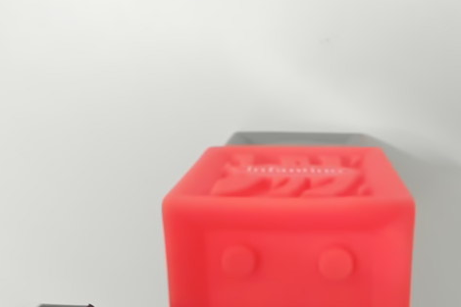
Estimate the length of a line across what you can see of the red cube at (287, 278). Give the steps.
Actual size: about 5.3 cm
Edges: (169, 278), (409, 280)
Size in pixels = sqrt((409 - 169)^2 + (280 - 278)^2) = 240 px
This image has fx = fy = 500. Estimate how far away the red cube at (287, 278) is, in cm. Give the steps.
Distance from the camera = focal length * actual size / size in pixels = 500 * 5.3 / 240 = 11.0 cm
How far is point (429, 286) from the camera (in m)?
0.223
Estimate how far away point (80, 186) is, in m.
0.212
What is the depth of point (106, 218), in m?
0.216
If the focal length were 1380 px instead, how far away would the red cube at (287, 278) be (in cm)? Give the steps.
Distance from the camera = focal length * actual size / size in pixels = 1380 * 5.3 / 240 = 30.5 cm
